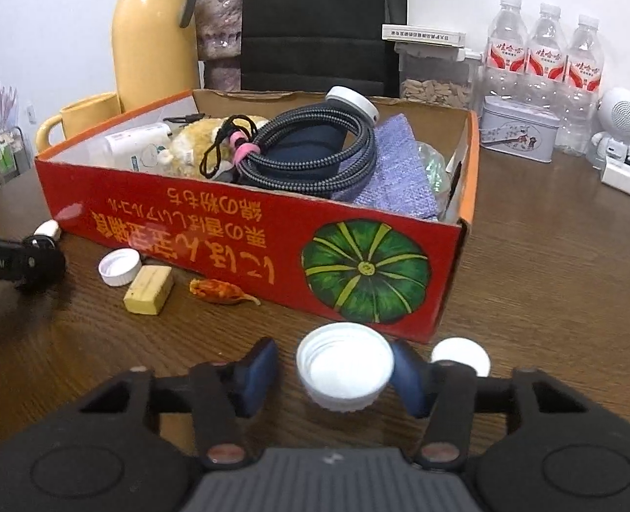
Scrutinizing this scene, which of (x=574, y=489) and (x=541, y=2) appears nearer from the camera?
(x=574, y=489)

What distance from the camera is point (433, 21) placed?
479mm

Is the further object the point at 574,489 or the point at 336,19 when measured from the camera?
the point at 336,19

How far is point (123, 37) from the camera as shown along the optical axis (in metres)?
0.418

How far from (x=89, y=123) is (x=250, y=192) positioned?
1.404 feet

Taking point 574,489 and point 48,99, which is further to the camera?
point 48,99

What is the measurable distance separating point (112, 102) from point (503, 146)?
0.551 m

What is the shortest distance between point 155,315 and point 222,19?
21.38 inches

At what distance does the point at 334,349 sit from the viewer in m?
0.133

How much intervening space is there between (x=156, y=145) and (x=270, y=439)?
25.2 cm

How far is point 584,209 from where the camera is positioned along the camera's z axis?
29.7cm

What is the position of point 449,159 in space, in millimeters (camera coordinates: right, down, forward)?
(129, -94, 329)

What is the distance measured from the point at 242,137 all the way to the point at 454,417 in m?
0.213

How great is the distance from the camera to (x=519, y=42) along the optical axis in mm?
402

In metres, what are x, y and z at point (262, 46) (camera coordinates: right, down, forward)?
(-0.090, -0.338, 0.521)

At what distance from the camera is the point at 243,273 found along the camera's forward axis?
0.638 feet

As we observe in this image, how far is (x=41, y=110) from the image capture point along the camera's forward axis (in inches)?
44.82

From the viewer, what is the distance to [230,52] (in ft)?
1.798

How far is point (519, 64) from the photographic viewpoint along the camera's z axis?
1.358ft

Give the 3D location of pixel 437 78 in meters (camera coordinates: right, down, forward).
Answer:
(0.160, -0.238, 0.429)

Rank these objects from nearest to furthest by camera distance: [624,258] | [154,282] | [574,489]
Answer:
[574,489], [154,282], [624,258]

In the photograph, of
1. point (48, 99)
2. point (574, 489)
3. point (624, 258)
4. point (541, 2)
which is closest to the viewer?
point (574, 489)

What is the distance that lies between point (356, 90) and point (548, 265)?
0.377 m
